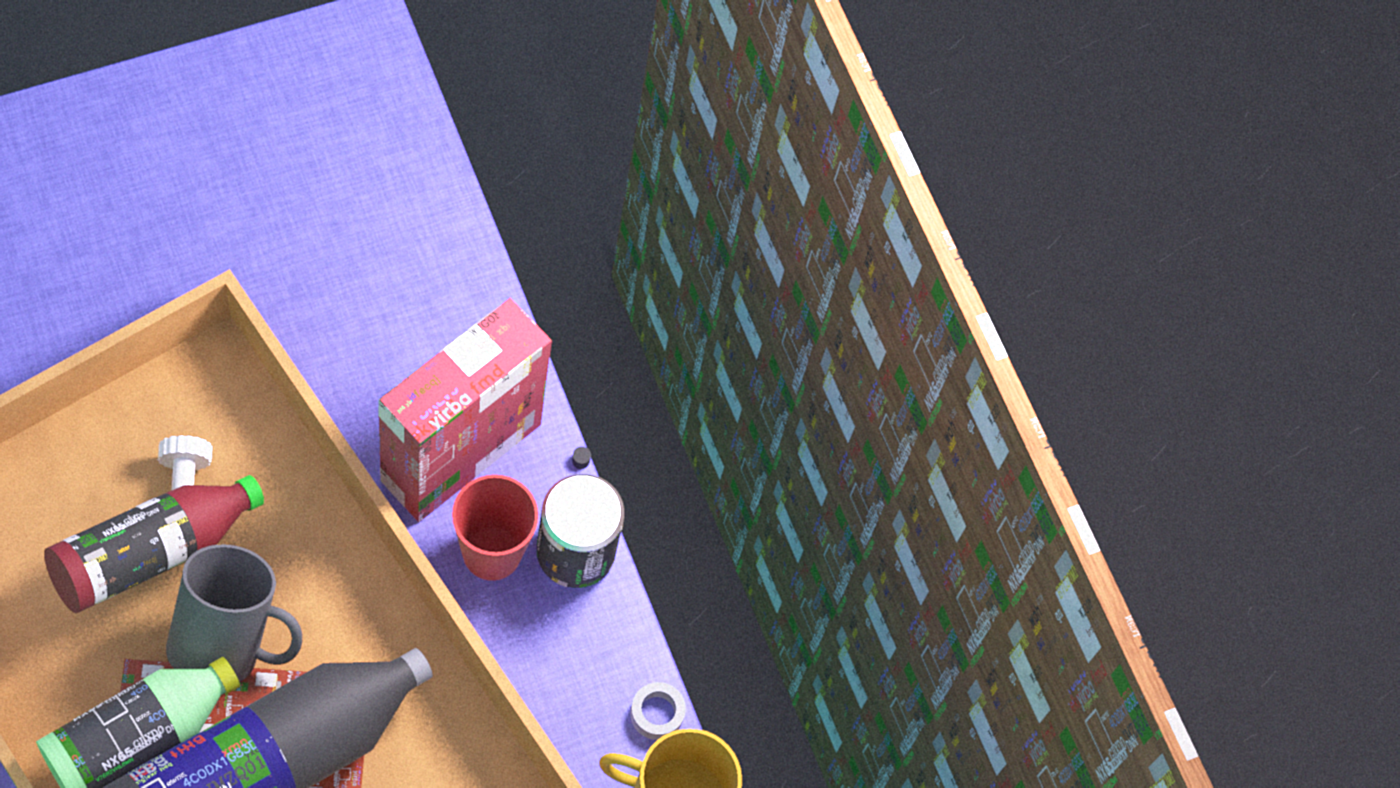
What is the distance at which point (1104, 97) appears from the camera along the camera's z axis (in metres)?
3.734

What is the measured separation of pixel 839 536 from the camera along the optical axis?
2.874m

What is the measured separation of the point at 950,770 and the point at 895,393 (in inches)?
18.38

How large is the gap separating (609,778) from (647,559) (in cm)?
106.9

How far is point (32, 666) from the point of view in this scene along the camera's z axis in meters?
2.306

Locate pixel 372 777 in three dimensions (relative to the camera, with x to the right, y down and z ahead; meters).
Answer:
(-0.291, 0.341, 2.299)

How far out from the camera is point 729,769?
7.459 ft

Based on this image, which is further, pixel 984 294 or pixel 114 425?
pixel 984 294

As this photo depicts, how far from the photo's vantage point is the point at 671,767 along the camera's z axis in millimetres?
2330

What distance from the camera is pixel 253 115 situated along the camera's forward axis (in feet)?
8.361

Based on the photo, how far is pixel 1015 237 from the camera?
142.87 inches

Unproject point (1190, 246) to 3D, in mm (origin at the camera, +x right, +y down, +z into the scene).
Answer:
(693, -208, 3652)

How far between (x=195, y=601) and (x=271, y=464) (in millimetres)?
217

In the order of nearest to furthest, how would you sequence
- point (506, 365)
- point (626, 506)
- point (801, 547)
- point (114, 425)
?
point (506, 365), point (114, 425), point (801, 547), point (626, 506)

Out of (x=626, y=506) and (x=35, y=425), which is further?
(x=626, y=506)

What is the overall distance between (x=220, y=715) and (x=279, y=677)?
61 mm

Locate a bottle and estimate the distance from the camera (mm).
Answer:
(135, 725), 2187 mm

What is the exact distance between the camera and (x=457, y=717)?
7.639ft
